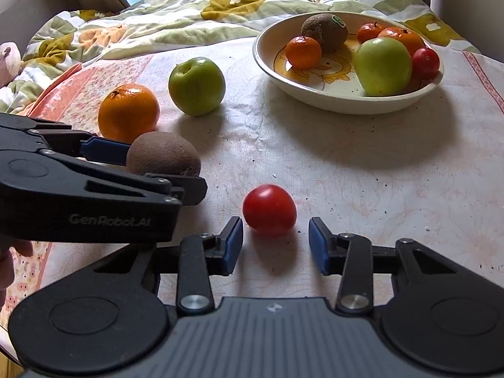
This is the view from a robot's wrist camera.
To crop this photo so the kiwi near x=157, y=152 is cut out but the red tomato near x=268, y=207 stays in, which side should be trimmed: left or right?
(A) left (B) right
(A) left
Wiping the photo from its left edge toward its right edge, which gets reached sooner, the red tomato near x=268, y=207 or the kiwi?
(A) the red tomato (B) the kiwi
(B) the kiwi
